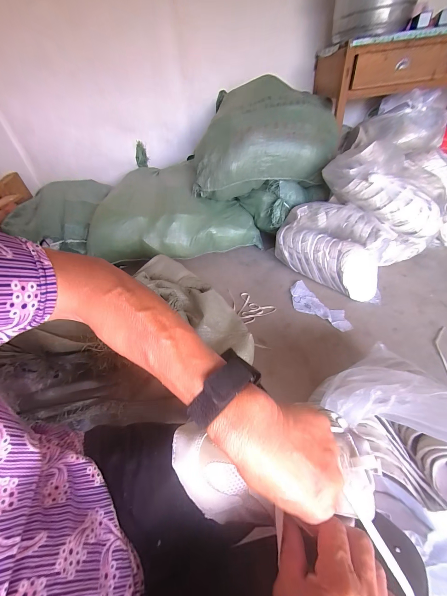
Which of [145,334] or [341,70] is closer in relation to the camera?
[145,334]

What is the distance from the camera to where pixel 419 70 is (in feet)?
3.52

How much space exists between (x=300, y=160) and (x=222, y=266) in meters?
0.62

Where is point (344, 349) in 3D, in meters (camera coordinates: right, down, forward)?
(0.402, 0.170, 0.799)

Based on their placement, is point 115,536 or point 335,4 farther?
point 335,4

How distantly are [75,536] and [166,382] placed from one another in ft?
0.49

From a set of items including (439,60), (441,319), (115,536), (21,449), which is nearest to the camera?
(21,449)

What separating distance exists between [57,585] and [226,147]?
1336mm

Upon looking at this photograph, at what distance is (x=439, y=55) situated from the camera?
104.4 cm

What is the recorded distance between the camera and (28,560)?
0.17m

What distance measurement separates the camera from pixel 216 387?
177mm

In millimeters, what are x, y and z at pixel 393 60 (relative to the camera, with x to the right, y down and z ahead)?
(753, -1050, 1062)

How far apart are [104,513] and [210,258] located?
1.18 meters

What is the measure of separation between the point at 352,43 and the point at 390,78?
0.757ft

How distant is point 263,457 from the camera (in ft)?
0.58

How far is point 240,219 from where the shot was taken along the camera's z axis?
129.9 cm

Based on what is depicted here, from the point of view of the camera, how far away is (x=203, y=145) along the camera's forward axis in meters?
1.25

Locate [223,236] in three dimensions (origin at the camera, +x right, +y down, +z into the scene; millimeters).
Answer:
(-1, -313, 1227)

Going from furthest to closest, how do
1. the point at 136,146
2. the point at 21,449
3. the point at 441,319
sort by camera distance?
the point at 136,146 > the point at 441,319 > the point at 21,449

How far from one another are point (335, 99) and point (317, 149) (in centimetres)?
49.9

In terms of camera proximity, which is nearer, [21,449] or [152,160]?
[21,449]

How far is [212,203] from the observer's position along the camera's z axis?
1.29 meters

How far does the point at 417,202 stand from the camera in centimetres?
82.2
